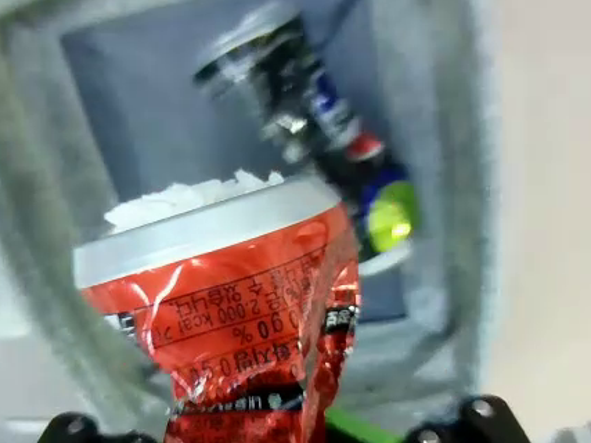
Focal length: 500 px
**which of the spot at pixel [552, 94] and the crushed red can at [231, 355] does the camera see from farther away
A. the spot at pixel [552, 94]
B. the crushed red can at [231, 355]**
A

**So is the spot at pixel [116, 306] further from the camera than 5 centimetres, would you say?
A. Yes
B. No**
A

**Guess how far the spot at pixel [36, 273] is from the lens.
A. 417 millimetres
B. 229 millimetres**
B

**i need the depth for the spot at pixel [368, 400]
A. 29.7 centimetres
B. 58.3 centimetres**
A

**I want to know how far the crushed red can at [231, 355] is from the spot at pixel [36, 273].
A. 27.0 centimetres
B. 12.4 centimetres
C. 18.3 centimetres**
C

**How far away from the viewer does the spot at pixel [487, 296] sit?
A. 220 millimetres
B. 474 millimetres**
A

